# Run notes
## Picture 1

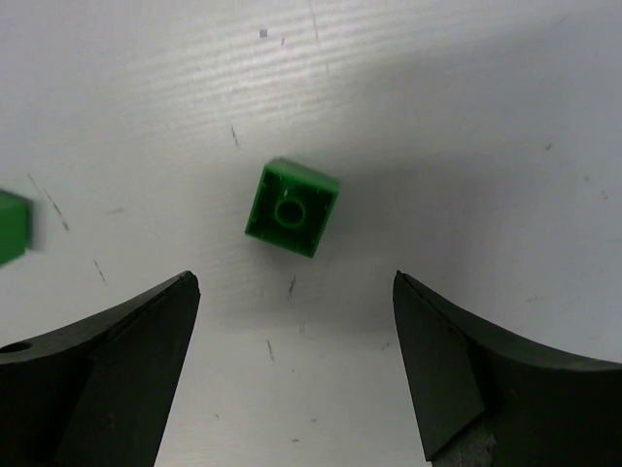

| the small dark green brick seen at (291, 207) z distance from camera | 0.16 metres |
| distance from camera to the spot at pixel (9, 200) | 0.19 metres |
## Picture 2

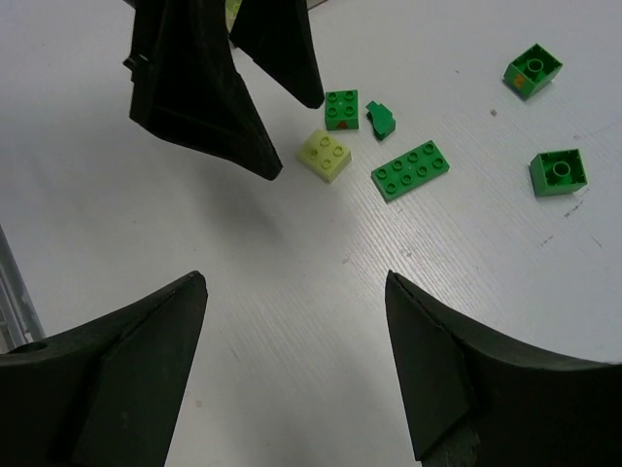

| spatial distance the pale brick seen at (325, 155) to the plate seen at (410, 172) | 0.08 metres |
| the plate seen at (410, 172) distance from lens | 0.34 metres |
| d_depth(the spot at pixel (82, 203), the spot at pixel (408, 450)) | 0.11 metres |
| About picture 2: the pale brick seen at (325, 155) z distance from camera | 0.35 metres |
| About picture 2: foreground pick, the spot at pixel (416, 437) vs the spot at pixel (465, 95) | The spot at pixel (416, 437) |
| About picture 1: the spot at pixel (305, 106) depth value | 0.16 metres |
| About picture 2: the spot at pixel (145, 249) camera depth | 0.38 metres |
